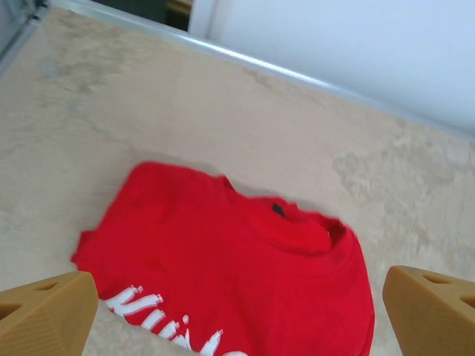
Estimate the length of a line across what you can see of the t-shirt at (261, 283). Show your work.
Real span ≈ 28.6 cm
Edge pixels: (100, 222), (373, 326)
Span in the image = √((373 − 100)² + (326 − 222)²) = 292 px
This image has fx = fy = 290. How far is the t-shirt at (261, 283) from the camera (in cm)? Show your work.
Depth = focal length × real span / span in the image = 290 × 28.6 / 292 = 28.4 cm
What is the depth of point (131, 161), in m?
0.343
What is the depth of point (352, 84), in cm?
60.3
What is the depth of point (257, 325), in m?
0.263
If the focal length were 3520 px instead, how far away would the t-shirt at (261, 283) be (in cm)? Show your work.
Depth = focal length × real span / span in the image = 3520 × 28.6 / 292 = 344.8 cm
